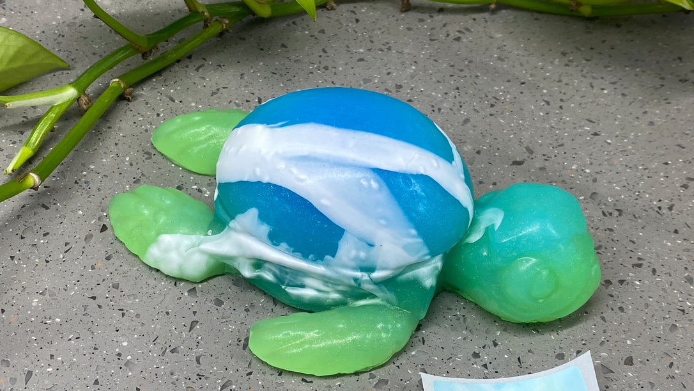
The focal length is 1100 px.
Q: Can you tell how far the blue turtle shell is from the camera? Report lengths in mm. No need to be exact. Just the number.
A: 260
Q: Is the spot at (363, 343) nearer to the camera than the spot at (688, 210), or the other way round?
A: spot at (363, 343)
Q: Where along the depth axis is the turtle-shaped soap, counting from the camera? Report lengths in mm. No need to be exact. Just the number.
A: 260
